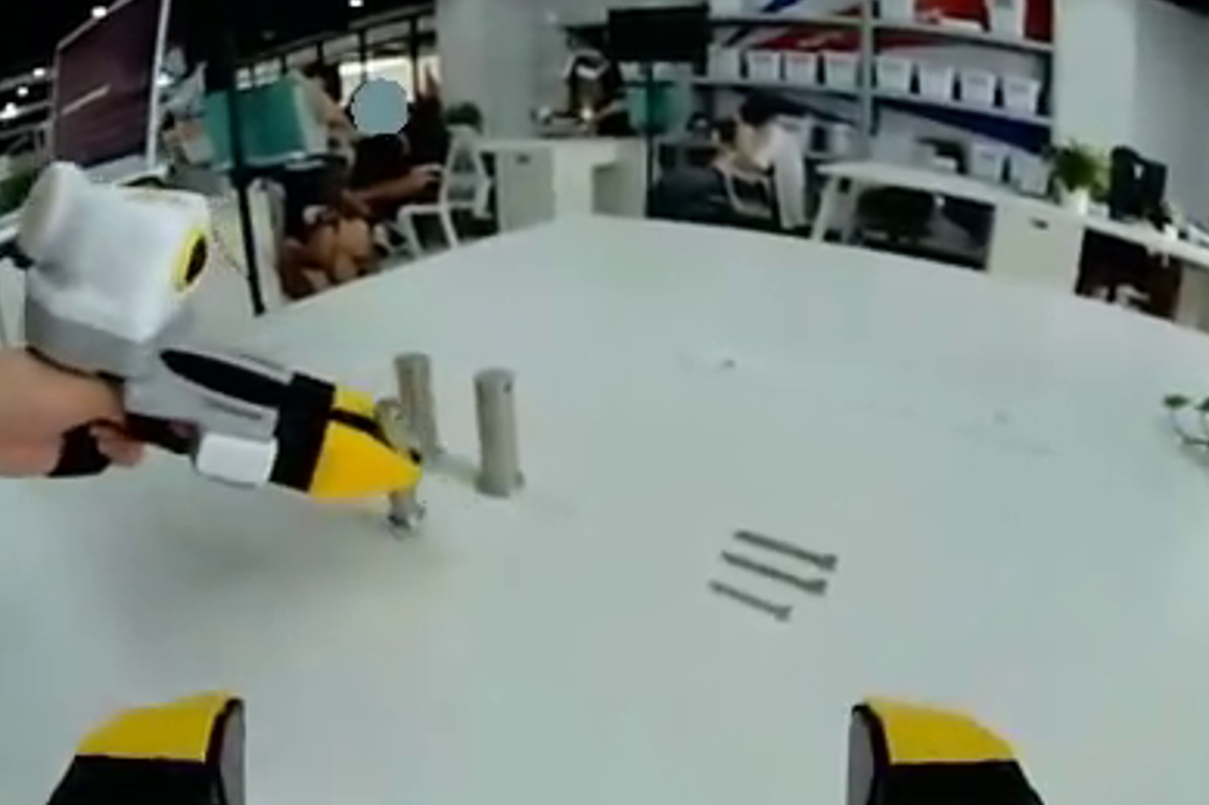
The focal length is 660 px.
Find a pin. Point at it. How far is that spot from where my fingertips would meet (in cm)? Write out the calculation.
Where the fingertips would meet: at (533, 719), depth ~ 12.5 cm
Pin: at (495, 430), depth ~ 33.5 cm
Forward = object depth - fingertip depth = 33.5 - 12.5 = 21.0 cm
Right of the fingertips ~ -1.3 cm
Down from the fingertips ~ -5.5 cm
Distance = sqrt(forward**2 + right**2 + down**2) = sqrt(21.0**2 + (-1.3)**2 + (-5.5)**2) = 21.7 cm
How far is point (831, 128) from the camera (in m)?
4.491
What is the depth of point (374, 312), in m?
0.665
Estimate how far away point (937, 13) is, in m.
3.682
